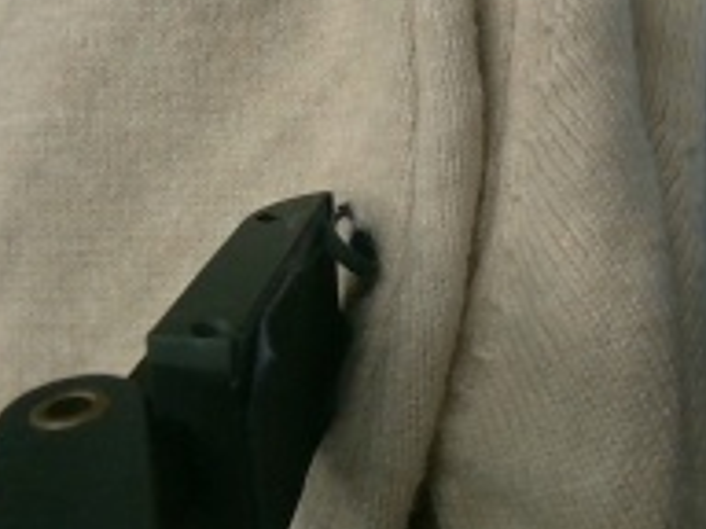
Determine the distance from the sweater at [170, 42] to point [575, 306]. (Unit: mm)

72

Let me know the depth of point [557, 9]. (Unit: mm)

91

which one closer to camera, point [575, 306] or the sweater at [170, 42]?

point [575, 306]

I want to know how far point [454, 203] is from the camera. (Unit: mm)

94

